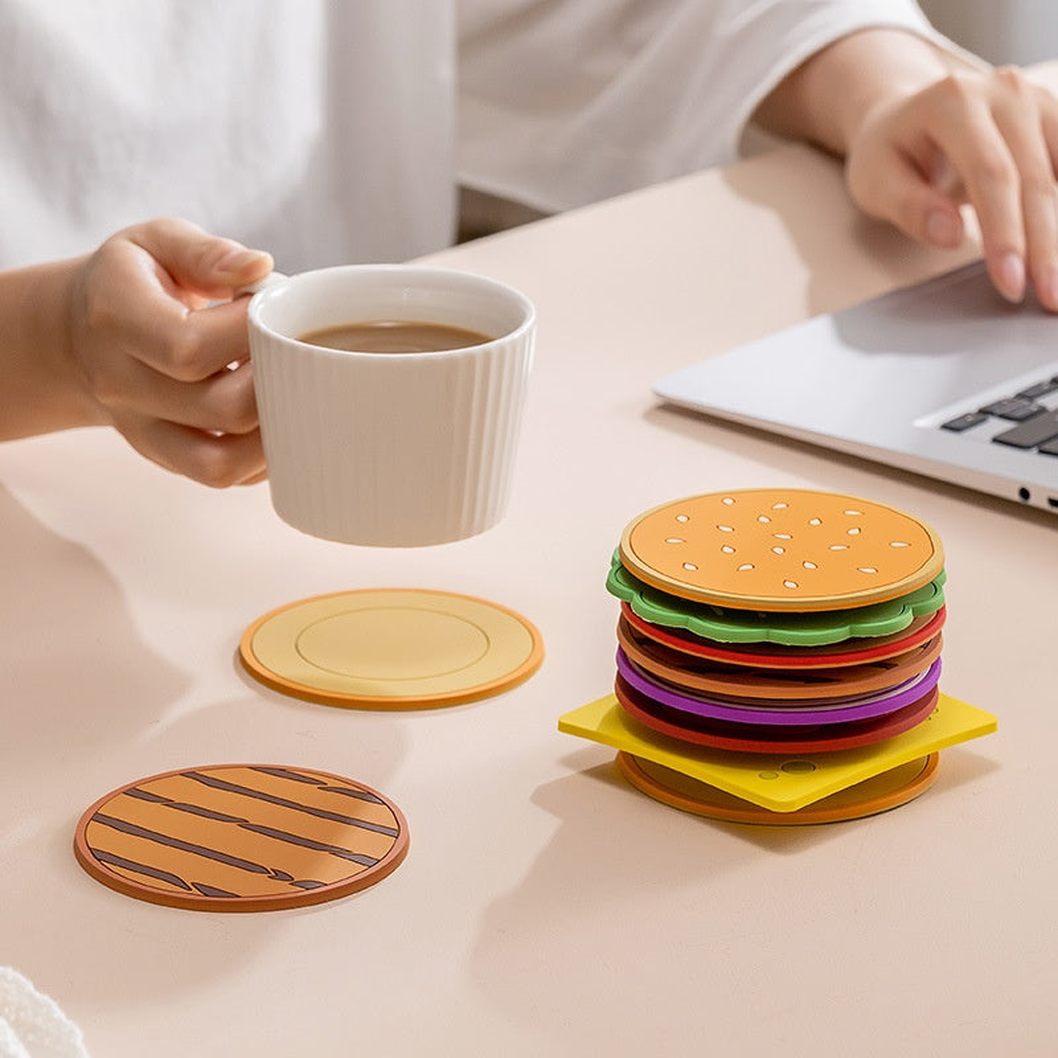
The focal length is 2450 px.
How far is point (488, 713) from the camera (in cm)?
81.6
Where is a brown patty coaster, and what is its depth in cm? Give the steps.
Location: (241, 839)
Endpoints: (74, 841), (405, 836)
Span in the image = √((405 - 74)² + (841 - 836)²) = 331 px
Physical span ≈ 9.9 cm
Distance = focal length · physical span / span in the image = 2450 · 9.9 / 331 = 73.3 cm
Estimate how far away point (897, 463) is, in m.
1.013
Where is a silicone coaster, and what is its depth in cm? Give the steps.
Location: (776, 770)
Endpoints: (558, 726), (991, 730)
Span in the image = √((991 - 558)² + (730 - 726)²) = 433 px
Physical span ≈ 13.3 cm
Distance = focal length · physical span / span in the image = 2450 · 13.3 / 433 = 75.3 cm
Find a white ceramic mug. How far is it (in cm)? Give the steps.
Location: (389, 405)
Endpoints: (341, 267), (439, 542)
Span in the image = √((439 - 341)² + (542 - 267)²) = 292 px
Physical span ≈ 9.5 cm
Distance = focal length · physical span / span in the image = 2450 · 9.5 / 292 = 79.7 cm
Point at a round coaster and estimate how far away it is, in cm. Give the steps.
Location: (773, 622)
Endpoints: (606, 587), (939, 609)
Span in the image = √((939 - 606)² + (609 - 587)²) = 334 px
Physical span ≈ 10.1 cm
Distance = focal length · physical span / span in the image = 2450 · 10.1 / 334 = 74.1 cm
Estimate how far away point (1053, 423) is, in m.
1.012
